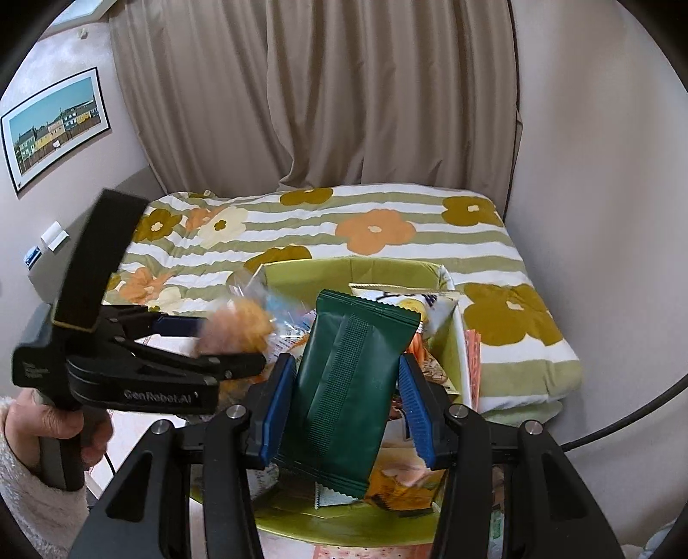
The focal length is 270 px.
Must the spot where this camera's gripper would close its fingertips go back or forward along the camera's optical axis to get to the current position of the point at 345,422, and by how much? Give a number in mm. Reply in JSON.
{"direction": "back", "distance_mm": 28}

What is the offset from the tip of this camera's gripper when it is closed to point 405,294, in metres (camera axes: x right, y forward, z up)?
(0.054, 0.107, 0.035)

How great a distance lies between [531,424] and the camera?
0.205 ft

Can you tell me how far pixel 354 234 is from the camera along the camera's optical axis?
93.1 centimetres

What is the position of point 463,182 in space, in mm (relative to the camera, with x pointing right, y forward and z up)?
(636, 1222, 592)

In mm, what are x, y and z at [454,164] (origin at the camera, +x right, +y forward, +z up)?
(558, 1144, 654)

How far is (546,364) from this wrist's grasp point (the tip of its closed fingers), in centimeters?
49.1

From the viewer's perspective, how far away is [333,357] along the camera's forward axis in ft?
0.368

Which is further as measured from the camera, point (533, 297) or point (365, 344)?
point (533, 297)

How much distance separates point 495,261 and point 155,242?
143.8 cm

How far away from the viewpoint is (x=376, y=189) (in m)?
1.119

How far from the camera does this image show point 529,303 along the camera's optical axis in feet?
1.747

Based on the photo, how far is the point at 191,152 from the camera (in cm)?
131.9

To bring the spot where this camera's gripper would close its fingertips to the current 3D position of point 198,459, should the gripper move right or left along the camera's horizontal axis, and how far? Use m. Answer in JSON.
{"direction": "left", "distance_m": 0.046}

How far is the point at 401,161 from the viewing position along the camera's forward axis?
120.7 centimetres

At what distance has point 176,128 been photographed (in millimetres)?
1149

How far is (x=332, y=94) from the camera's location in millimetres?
964

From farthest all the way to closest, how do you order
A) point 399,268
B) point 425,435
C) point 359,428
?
point 399,268, point 359,428, point 425,435

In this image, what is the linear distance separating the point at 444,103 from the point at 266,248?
3.447 feet

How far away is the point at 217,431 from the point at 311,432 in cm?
4.6

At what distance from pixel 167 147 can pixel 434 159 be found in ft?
5.375

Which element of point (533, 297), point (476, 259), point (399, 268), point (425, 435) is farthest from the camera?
point (476, 259)

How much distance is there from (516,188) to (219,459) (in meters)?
1.388

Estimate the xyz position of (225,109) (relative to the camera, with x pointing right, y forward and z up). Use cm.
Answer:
(-65.9, 108.2, 101.5)

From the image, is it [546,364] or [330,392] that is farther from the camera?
[546,364]

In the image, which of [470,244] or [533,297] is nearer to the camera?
[533,297]

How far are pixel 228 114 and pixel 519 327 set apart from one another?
1.604 metres
